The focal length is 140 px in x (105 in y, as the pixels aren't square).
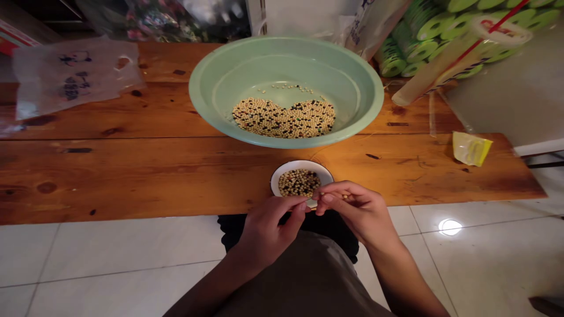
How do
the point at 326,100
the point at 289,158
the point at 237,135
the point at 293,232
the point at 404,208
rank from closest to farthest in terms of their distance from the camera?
the point at 293,232 < the point at 237,135 < the point at 289,158 < the point at 326,100 < the point at 404,208

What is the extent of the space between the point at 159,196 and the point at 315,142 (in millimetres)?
322

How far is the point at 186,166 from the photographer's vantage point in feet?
0.97

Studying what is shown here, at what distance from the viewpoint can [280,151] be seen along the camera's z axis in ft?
1.03

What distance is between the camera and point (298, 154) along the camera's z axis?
1.025 feet

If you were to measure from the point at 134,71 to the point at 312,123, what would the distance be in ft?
1.64

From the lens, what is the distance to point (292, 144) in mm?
209

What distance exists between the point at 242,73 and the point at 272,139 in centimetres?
28.1

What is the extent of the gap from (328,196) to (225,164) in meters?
0.23

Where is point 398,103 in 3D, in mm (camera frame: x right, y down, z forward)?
(306, -206, 377)

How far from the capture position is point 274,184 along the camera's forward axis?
0.829ft

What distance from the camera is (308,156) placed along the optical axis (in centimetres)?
31.3

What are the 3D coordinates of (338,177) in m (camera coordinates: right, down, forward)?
(0.114, 0.050, 0.300)

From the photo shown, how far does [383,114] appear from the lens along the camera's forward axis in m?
0.37

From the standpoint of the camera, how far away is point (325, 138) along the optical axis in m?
0.21

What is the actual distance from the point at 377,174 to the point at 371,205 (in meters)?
0.17

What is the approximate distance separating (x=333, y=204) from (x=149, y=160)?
0.38m

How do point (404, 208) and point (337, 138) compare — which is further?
point (404, 208)

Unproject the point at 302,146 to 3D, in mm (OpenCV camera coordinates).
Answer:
(24, -28, 210)

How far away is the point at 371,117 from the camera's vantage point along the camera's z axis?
23.2cm

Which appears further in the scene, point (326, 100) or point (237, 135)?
point (326, 100)

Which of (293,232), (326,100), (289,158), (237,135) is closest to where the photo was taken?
(293,232)

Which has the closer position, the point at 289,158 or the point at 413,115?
the point at 289,158
